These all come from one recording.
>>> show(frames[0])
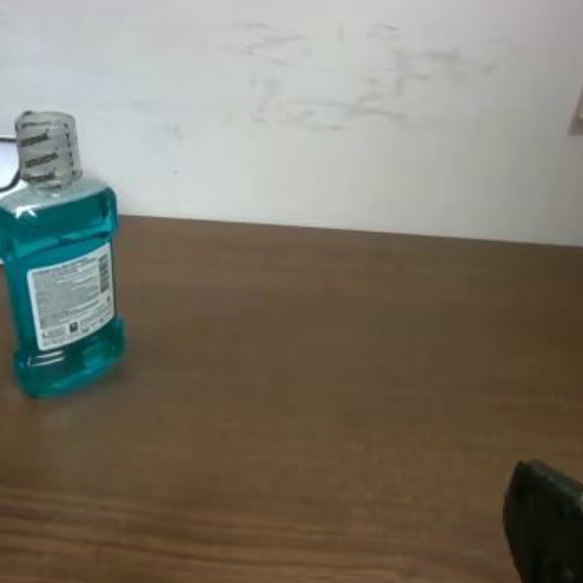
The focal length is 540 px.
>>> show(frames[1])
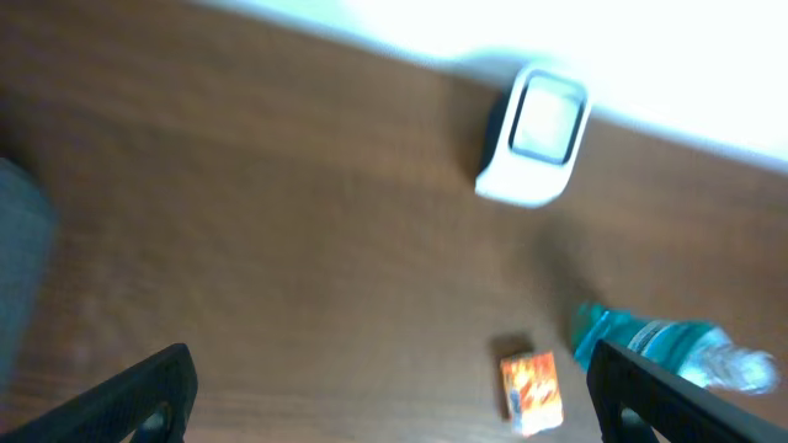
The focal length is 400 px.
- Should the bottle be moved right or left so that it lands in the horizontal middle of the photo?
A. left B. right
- A. left
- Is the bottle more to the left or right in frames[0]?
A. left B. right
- A. left
